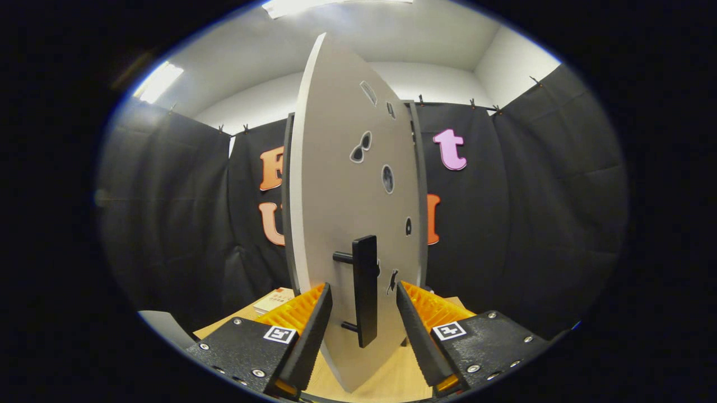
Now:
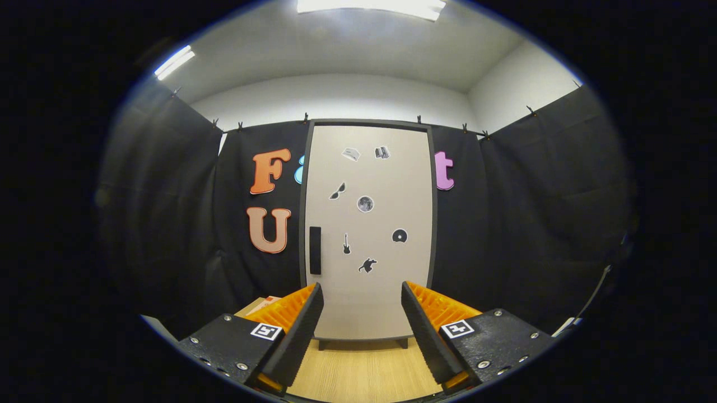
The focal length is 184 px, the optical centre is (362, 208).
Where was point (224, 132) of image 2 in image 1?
[232, 136]
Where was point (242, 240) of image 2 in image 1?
[257, 235]
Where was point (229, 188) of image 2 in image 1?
[242, 187]
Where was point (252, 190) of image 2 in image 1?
[262, 187]
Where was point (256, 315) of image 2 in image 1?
on the gripper
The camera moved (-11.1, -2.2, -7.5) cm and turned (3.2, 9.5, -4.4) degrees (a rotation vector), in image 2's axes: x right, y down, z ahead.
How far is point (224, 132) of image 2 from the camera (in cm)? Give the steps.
Match in image 1: (232, 136)
Lens distortion: too large to triangulate
Depth ≈ 105.8 cm
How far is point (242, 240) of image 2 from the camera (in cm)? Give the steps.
Match in image 1: (257, 235)
Lens distortion: too large to triangulate
Depth ≈ 97.2 cm
